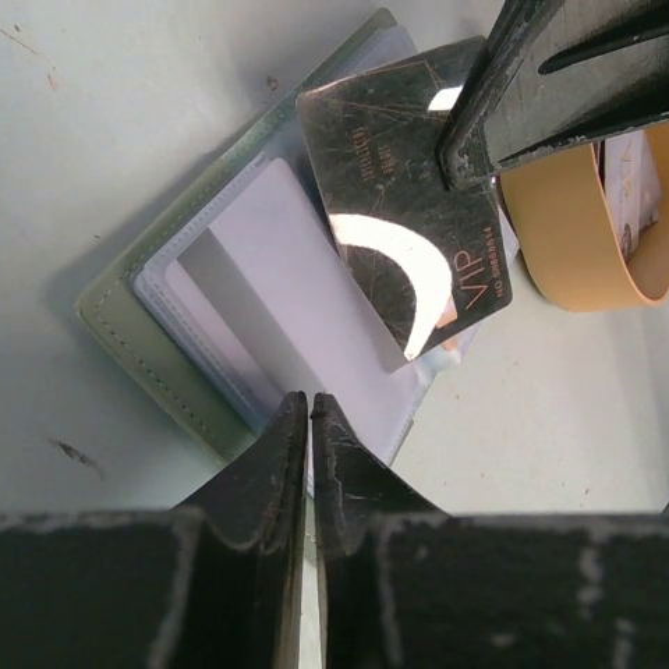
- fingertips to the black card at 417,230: 6.5 centimetres
